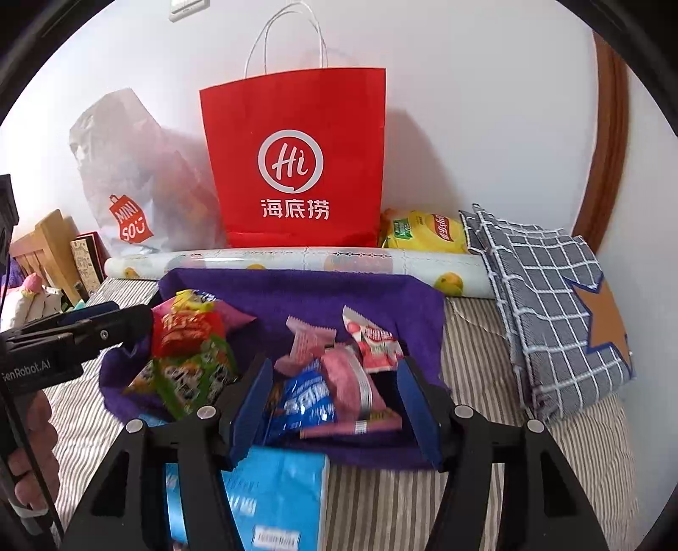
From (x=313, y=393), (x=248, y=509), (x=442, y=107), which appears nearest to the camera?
(x=248, y=509)

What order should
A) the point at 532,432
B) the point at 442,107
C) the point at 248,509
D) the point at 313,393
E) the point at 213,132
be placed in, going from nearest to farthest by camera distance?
the point at 532,432
the point at 248,509
the point at 313,393
the point at 213,132
the point at 442,107

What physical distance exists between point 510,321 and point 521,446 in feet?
0.795

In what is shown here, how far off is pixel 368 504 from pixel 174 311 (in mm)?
249

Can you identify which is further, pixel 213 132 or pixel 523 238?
pixel 523 238

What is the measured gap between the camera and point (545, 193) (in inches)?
13.94

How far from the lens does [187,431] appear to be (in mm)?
62

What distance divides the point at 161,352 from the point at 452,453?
220mm

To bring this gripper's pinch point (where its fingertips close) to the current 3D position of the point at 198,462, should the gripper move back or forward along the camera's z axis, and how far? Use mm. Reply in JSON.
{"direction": "back", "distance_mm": 78}

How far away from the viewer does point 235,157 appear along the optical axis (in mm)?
285

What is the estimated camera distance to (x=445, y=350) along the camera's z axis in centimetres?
26.9

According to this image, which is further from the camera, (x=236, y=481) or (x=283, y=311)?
(x=283, y=311)

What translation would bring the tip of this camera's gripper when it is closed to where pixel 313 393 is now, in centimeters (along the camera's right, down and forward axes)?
(-1.5, 2.9, 3.6)

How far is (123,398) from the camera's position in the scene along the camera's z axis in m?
0.172

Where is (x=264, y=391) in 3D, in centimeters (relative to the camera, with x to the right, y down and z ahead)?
(-2.9, 3.9, 9.8)

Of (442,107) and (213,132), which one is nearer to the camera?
(213,132)

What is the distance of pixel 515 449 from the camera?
5.7cm

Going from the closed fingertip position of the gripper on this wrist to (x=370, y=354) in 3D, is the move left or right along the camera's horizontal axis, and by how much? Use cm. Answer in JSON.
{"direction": "right", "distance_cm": 2.8}

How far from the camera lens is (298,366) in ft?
0.738

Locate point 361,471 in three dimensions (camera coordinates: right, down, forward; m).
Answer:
(0.022, 0.145, 0.178)

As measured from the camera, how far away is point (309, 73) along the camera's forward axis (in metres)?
0.202

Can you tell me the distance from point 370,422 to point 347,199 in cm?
25.0

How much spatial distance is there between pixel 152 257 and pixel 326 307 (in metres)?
0.293

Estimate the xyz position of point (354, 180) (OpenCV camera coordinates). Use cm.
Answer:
(2.3, -13.7, 29.0)

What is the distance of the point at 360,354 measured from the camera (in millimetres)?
209

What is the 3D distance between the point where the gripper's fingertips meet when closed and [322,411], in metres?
0.049

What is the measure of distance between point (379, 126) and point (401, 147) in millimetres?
150
